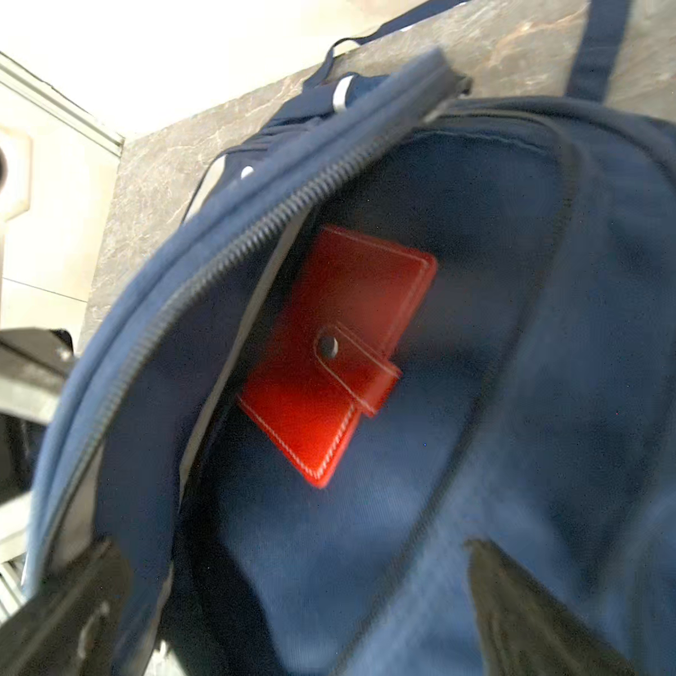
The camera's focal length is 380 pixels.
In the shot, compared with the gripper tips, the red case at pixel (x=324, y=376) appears higher.
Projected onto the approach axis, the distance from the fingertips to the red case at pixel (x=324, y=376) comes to 9.7 centimeters.
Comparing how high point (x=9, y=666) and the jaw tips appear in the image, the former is lower.
